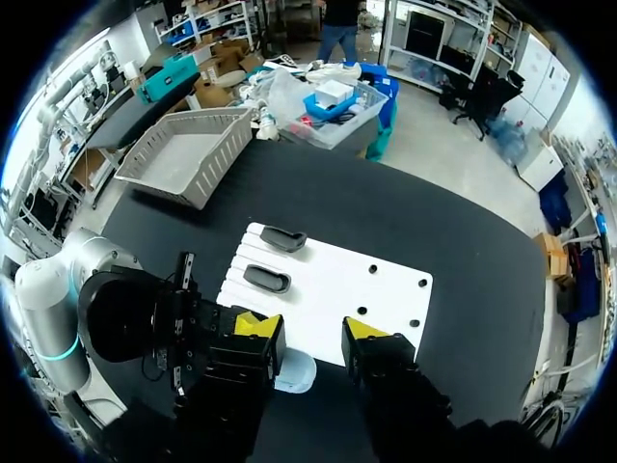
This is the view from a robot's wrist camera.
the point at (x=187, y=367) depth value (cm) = 12.1
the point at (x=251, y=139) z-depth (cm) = 41.5
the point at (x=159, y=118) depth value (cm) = 77.1
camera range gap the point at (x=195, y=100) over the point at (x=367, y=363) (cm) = 86.0
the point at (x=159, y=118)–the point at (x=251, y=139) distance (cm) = 97.1
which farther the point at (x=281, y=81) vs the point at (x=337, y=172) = point at (x=281, y=81)
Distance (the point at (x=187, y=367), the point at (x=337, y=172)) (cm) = 36.8
